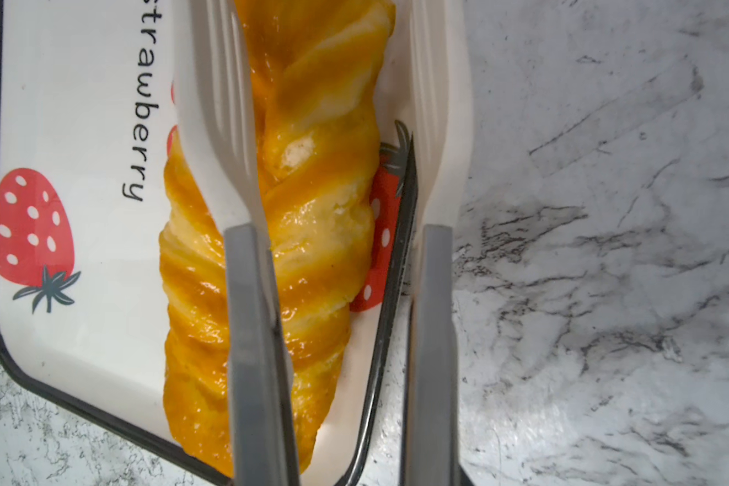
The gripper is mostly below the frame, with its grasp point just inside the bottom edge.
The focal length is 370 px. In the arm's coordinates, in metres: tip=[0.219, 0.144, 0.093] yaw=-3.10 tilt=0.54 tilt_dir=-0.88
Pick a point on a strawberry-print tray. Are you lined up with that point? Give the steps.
Strawberry-print tray: pixel (85, 114)
Spot straight below the gripper: (411, 368)
Offset right in the picture ≈ -0.194 m
Offset up in the picture ≈ 0.126 m
Picture right, in the arm's axes = (cos(yaw), sin(yaw)) = (cos(-3.10), sin(-3.10)) = (-0.999, -0.042)
Picture up, in the arm's axes = (-sin(yaw), cos(yaw)) = (0.042, -0.999)
Move = offset right × picture right + offset up × picture up = -0.194 × (-0.999, -0.042) + 0.126 × (0.042, -0.999) = (0.199, -0.118) m
Goal = tip + move = (0.219, 0.144) + (0.199, -0.118) = (0.418, 0.026) m
Length of the move = √(0.199² + (-0.118)²) = 0.231 m
Lined up (within 0.02 m)? 0.231 ≥ 0.02, so no
